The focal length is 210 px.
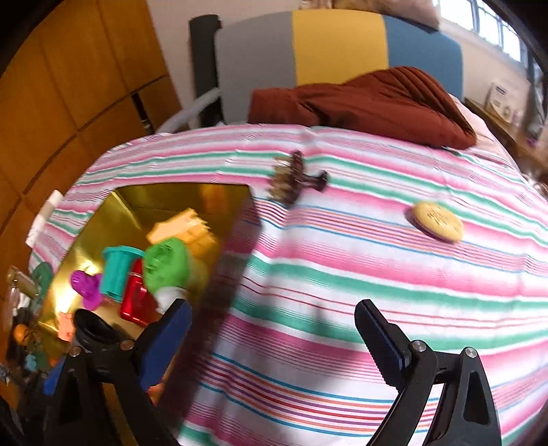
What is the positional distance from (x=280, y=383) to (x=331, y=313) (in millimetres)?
70

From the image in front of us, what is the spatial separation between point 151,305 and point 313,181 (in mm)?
232

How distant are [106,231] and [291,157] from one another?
0.310 meters

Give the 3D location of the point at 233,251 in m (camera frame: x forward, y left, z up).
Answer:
(0.164, 0.031, -0.009)

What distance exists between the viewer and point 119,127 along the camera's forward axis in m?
0.761

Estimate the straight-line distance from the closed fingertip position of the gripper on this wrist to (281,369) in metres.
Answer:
0.064

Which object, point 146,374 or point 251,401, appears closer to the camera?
point 146,374

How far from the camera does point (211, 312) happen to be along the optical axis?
0.142 metres

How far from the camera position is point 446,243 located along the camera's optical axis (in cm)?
18.4

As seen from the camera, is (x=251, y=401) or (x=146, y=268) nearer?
(x=251, y=401)

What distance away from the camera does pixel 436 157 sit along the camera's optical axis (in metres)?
0.274

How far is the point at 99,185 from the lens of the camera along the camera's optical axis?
1.390 ft

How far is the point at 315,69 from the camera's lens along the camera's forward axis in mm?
624

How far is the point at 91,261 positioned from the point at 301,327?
0.324 meters

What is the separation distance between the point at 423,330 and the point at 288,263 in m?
0.144

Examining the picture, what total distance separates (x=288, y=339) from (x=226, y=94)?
1.030 meters

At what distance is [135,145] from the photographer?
1.719 feet

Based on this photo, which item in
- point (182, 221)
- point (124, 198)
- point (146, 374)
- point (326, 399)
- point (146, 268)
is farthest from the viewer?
point (124, 198)

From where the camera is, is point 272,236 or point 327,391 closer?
point 327,391

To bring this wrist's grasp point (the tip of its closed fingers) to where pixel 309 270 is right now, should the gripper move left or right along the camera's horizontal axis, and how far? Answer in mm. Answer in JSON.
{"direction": "right", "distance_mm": 33}

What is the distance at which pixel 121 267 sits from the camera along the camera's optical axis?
7.39 inches

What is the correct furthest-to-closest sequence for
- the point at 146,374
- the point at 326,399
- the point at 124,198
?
the point at 124,198 > the point at 326,399 > the point at 146,374

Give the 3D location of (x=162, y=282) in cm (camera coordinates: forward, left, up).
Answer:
(16.5, 9.7, -3.7)

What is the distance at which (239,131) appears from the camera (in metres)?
0.388

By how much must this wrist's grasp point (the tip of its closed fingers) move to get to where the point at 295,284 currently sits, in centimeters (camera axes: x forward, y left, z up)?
(5.3, -1.9, -0.3)

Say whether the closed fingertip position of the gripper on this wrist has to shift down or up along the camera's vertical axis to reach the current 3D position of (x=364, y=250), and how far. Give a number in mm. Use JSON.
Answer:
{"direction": "up", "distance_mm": 26}

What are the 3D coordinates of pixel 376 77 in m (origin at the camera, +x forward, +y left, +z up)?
(0.398, -0.288, 0.448)
